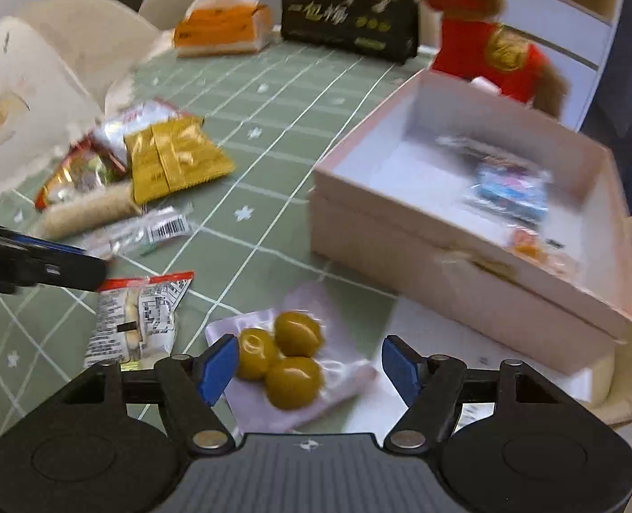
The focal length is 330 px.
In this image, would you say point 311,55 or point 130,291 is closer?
point 130,291

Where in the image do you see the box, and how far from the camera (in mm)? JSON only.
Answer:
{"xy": [463, 282], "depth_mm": 164}

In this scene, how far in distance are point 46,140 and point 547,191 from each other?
58.2cm

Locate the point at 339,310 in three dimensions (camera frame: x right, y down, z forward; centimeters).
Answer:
(1.4, 3.2, 19.7)

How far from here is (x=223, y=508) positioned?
39 millimetres

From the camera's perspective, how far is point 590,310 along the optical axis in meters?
0.122

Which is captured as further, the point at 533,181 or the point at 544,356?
the point at 533,181

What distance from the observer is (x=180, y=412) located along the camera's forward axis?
0.207 feet

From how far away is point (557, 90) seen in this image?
280 millimetres

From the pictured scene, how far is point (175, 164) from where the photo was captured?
24.7 centimetres

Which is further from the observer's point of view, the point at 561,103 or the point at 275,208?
the point at 561,103

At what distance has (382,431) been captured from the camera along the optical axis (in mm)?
154

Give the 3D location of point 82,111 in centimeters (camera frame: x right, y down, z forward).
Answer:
(-30.5, -19.2, 33.0)

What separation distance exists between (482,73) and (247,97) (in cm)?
28.9

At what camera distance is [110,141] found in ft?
0.905

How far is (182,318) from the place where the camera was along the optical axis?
193 millimetres

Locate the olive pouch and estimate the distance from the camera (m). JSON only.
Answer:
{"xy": [292, 362], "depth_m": 0.161}

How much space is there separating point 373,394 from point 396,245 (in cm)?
8.1

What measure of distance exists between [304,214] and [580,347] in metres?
0.204

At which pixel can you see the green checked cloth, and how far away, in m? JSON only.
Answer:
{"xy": [288, 147], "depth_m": 0.296}
